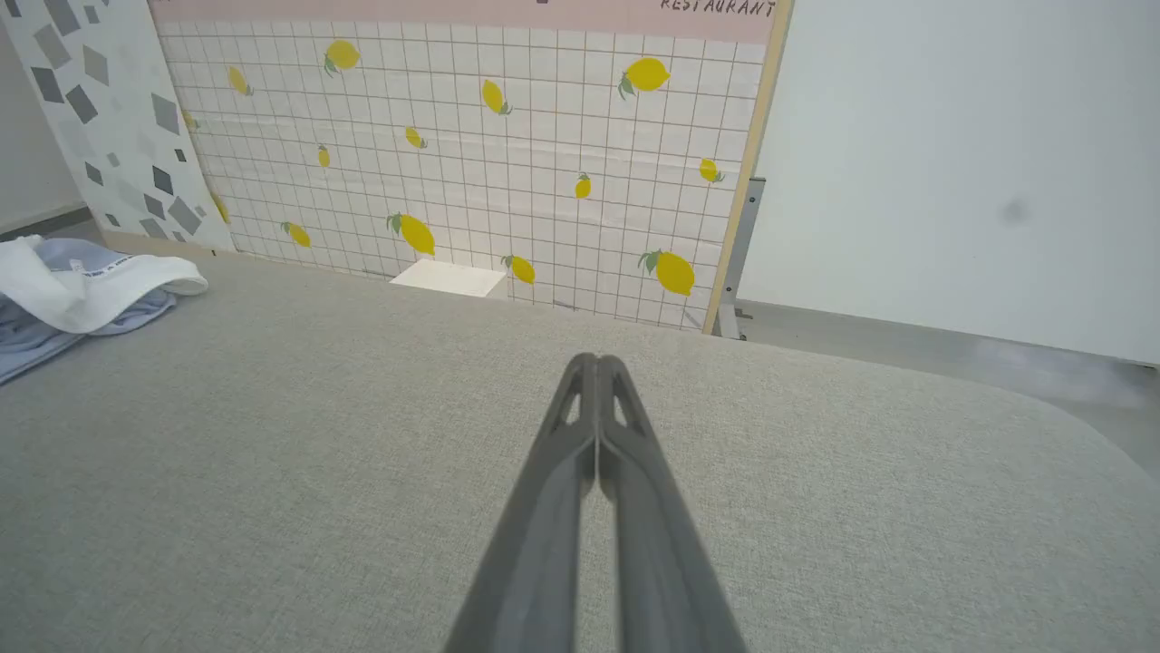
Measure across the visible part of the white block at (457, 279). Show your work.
Physical size ≈ 23.5 cm
Edges: (404, 270), (505, 287)
Size in the image = √((505 − 404)² + (287 − 270)²) = 102 px
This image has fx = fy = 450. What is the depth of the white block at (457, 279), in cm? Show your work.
Depth = focal length × physical size ÷ size in the image = 450 × 23.5 ÷ 102 = 103.7 cm
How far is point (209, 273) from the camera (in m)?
0.501
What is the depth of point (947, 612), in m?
0.225
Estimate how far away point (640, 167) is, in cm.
83.3
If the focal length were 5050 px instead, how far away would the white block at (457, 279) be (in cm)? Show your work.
Depth = focal length × physical size ÷ size in the image = 5050 × 23.5 ÷ 102 = 1163.5 cm
